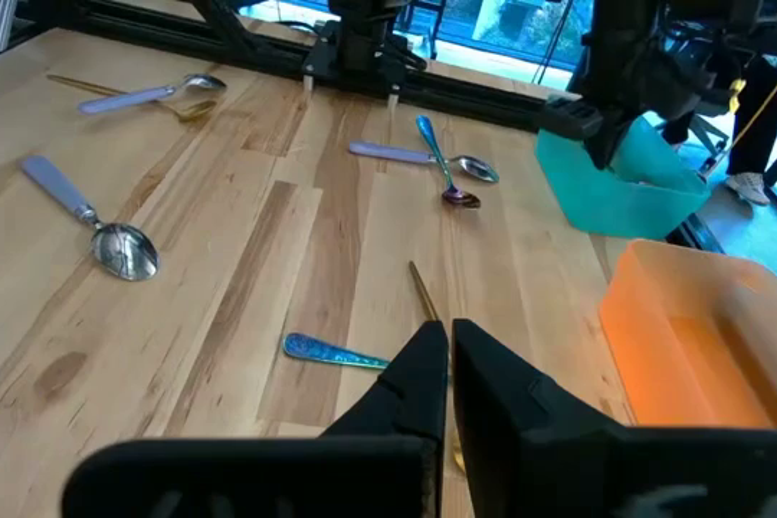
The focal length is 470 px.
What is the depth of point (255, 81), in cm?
56.2
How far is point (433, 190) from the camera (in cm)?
47.0
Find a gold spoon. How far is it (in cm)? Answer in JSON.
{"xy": [202, 108], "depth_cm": 48.4}
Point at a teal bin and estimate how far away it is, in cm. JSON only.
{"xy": [630, 200], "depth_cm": 44.6}
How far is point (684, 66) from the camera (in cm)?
41.6
